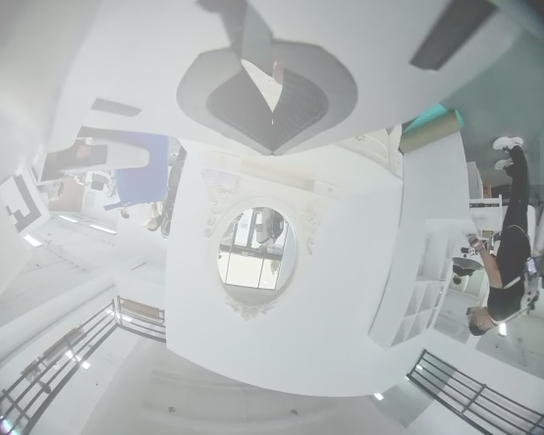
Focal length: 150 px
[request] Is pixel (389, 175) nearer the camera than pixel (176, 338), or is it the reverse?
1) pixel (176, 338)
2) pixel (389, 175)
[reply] 2)
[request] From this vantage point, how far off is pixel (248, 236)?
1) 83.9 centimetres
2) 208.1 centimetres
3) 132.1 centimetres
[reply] 1)
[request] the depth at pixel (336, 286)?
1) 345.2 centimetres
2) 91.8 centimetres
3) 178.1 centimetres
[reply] 2)
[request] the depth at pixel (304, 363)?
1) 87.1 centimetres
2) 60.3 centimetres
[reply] 1)
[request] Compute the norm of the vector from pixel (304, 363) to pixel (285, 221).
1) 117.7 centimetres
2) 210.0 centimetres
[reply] 1)
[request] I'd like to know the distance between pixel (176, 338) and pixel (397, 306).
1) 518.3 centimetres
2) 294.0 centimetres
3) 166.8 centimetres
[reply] 3)
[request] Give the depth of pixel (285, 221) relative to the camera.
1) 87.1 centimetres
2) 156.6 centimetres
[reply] 1)
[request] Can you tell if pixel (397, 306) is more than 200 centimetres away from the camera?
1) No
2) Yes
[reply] 1)
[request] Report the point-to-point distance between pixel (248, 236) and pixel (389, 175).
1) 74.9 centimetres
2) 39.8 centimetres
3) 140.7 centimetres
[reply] 1)
